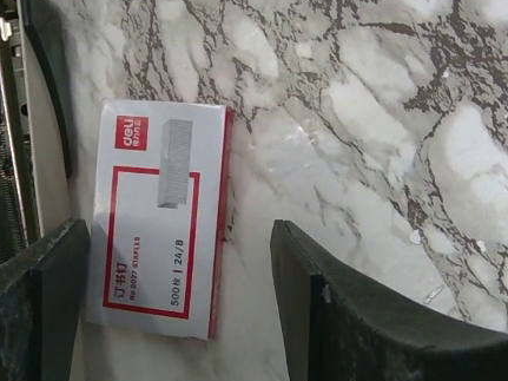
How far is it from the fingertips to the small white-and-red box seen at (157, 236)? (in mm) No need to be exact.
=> 10
